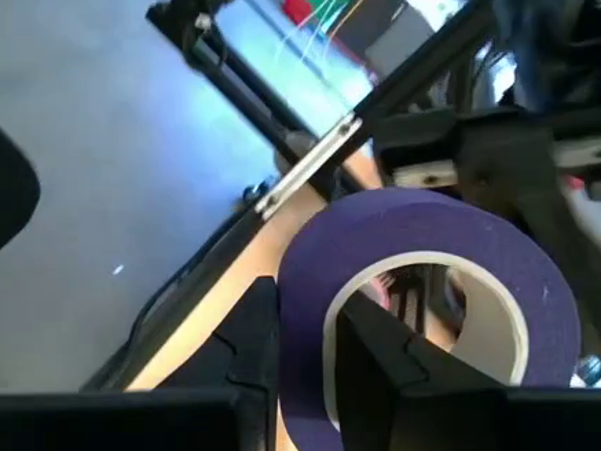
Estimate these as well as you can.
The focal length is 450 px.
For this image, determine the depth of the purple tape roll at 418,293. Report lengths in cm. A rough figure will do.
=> about 54 cm
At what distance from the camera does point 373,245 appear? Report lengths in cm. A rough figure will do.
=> about 9 cm
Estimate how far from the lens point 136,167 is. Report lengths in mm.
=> about 1468 mm
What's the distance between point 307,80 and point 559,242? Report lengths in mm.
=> about 2574 mm
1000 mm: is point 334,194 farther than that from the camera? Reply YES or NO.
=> NO
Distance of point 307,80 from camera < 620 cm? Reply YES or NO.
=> YES
